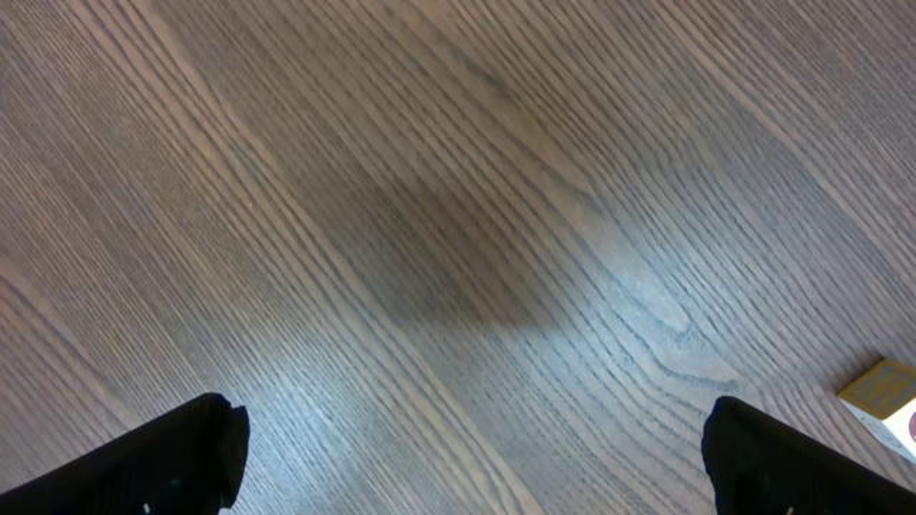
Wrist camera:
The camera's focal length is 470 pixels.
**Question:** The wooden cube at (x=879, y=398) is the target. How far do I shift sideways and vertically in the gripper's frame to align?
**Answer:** Right by 7.5 inches, then down by 3.0 inches

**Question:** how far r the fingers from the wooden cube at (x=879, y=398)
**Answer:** Approximately 8.8 inches

